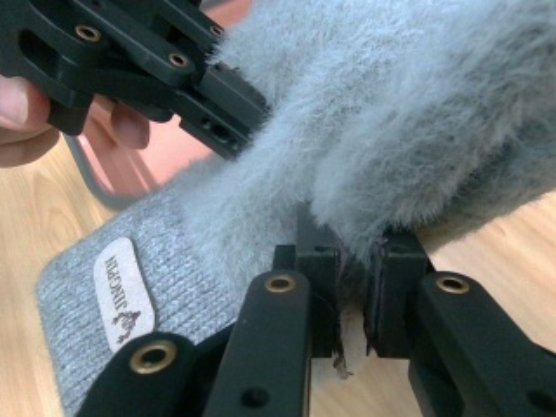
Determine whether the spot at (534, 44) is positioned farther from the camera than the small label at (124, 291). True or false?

False

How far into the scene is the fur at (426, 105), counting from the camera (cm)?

7.3 centimeters

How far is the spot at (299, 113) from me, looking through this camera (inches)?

3.6 inches

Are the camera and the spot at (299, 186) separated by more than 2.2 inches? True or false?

True

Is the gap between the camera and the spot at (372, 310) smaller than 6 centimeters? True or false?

False

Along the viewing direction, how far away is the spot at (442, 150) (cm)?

7.3 centimeters

